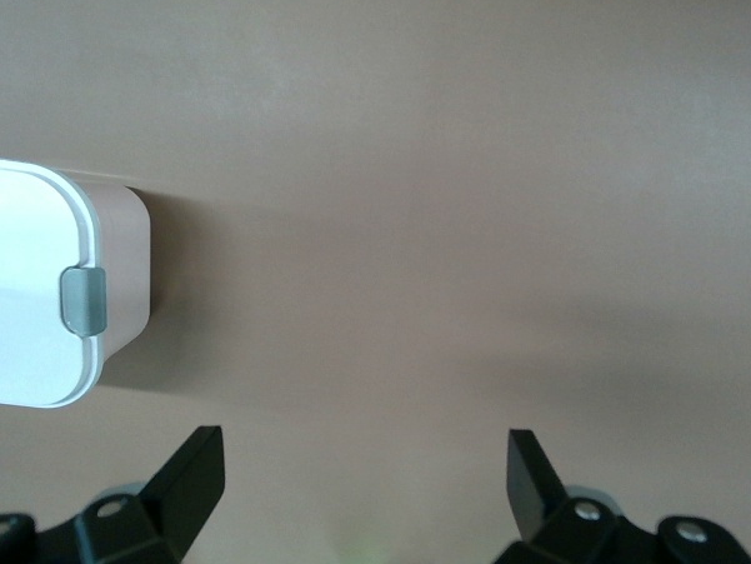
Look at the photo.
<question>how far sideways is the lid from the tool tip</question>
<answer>left 0.309 m</answer>
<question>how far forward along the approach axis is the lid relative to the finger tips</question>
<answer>0.283 m</answer>
